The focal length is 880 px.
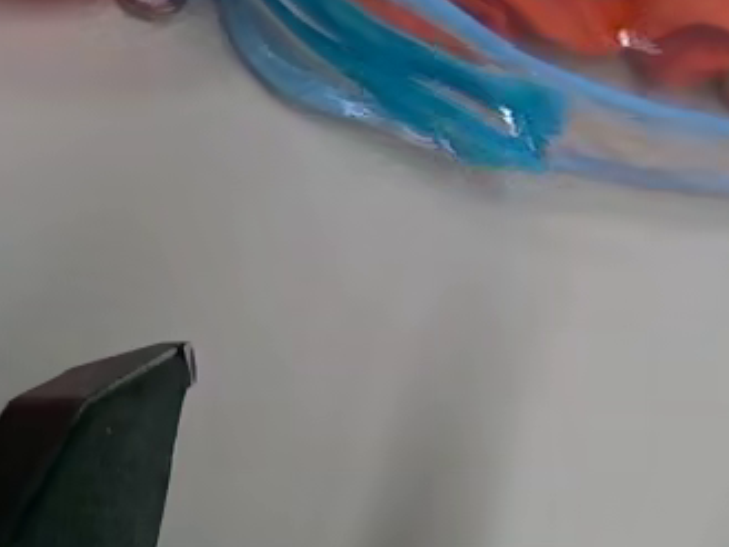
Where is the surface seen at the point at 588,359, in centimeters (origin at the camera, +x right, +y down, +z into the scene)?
(4.9, 1.9, 18.7)

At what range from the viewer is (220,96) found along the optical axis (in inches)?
7.36

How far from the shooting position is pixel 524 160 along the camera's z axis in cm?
20.1

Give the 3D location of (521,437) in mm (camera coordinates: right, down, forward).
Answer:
(32, 33, 172)

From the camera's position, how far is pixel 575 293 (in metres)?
0.195

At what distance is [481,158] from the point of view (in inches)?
7.79

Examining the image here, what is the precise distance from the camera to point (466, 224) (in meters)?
0.194

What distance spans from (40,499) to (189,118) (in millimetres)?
126

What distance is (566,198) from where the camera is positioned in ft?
0.686

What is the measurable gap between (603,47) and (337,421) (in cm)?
12.9

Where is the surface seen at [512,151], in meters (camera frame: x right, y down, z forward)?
(0.034, -0.027, 0.195)

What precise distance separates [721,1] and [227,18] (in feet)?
0.475

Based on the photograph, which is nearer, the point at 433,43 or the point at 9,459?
the point at 9,459

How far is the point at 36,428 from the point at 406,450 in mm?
98

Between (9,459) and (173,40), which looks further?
(173,40)

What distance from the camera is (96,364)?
90 millimetres

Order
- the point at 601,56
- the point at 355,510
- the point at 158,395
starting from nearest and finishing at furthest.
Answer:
the point at 158,395 → the point at 355,510 → the point at 601,56

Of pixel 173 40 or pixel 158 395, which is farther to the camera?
pixel 173 40

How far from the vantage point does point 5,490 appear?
65 millimetres

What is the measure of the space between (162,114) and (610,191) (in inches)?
4.28

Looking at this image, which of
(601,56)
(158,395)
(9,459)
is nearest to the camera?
(9,459)

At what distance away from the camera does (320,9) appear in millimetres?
186
